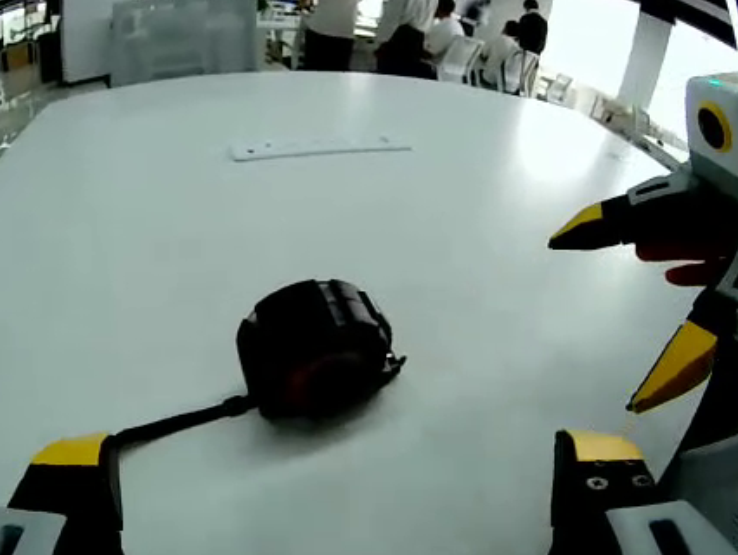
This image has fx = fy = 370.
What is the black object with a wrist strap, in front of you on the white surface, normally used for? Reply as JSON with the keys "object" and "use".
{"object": "tape measure", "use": "measuring lengths"}
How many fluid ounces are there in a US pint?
16 fluid ounces
please estimate depth for the point at column 600, row 427
Give it in inches. Return JSON.
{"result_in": 9.2}
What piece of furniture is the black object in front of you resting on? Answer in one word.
Table
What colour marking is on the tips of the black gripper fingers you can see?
Yellow tips
For the point at column 648, row 266 and the tape measure at pixel column 317, row 344, how much farther from the camera is the first in inches? Return JSON.
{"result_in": 10.0}
